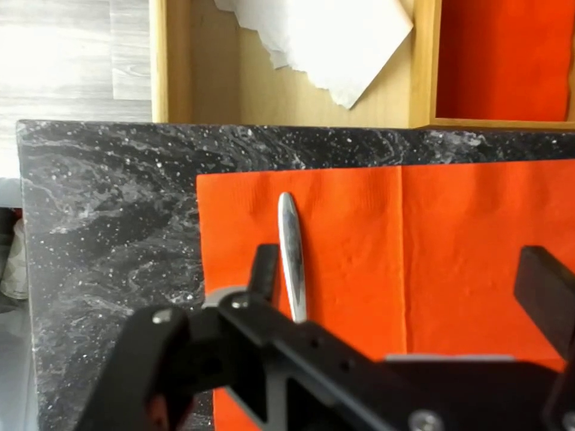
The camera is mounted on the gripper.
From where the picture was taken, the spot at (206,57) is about 40 centimetres away.
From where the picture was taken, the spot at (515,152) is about 26 centimetres away.
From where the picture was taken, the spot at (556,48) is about 38 centimetres away.
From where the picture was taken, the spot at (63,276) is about 28 centimetres away.
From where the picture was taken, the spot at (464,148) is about 26 centimetres away.
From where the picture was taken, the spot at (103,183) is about 27 centimetres away.
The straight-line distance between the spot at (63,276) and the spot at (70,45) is 103 centimetres.
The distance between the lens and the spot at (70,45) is 112 centimetres.
